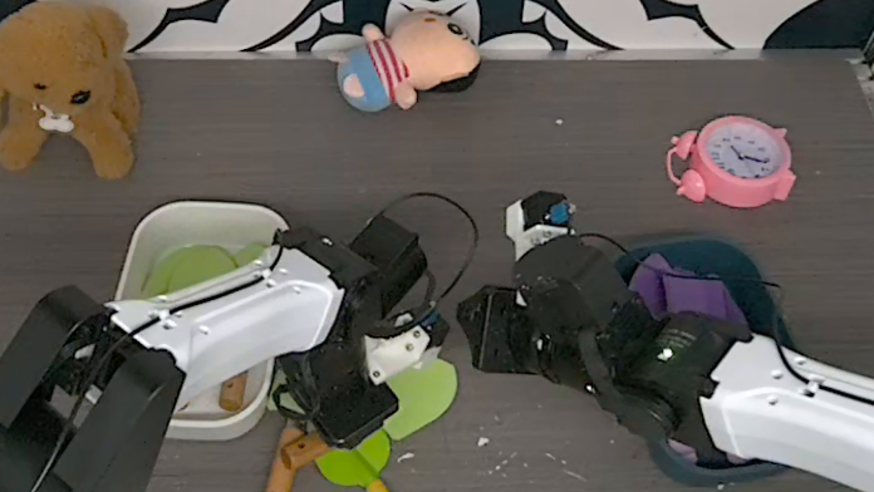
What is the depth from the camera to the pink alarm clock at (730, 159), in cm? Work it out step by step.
True size ~ 11.3 cm
Edges: (730, 111), (730, 207)
Size in the image = 207 - 111 = 96 px
Focal length ~ 950 px
Depth = focal length * true size / size in the image = 950 * 11.3 / 96 = 111.8 cm
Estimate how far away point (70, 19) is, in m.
0.989
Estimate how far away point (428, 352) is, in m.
0.857
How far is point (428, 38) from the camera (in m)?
1.139
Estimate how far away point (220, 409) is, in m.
0.548
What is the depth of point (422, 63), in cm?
113.1
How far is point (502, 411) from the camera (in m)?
0.928
